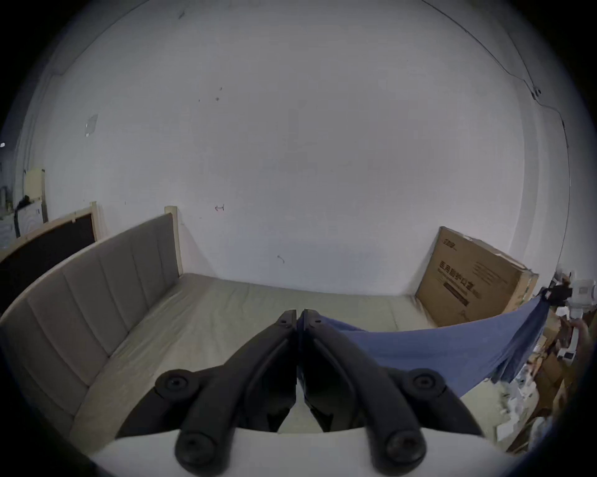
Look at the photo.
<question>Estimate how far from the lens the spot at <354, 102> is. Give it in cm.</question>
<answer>63.2</answer>
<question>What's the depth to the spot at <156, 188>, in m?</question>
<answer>0.742</answer>
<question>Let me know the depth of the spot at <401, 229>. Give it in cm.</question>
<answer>85.6</answer>
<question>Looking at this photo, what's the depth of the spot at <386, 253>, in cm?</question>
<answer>90.3</answer>
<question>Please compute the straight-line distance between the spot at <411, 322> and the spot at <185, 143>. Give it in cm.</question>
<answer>148.0</answer>
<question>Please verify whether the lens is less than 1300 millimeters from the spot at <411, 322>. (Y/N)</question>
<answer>Y</answer>
